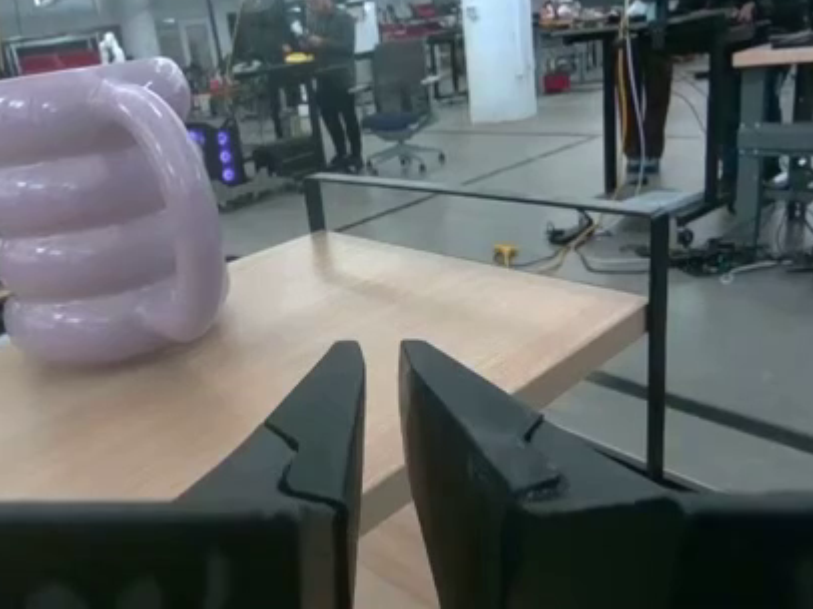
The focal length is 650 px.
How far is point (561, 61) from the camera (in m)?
5.050
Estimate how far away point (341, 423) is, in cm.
7.4
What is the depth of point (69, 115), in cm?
21.1
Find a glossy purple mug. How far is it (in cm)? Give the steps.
Location: (95, 201)
Opposite edges: (62, 73), (126, 357)
Apparent size = √((126 - 62)² + (357 - 73)²) = 291 px
True size ≈ 9.9 cm
Distance from the camera = focal length × true size / apparent size = 650 × 9.9 / 291 = 22.1 cm
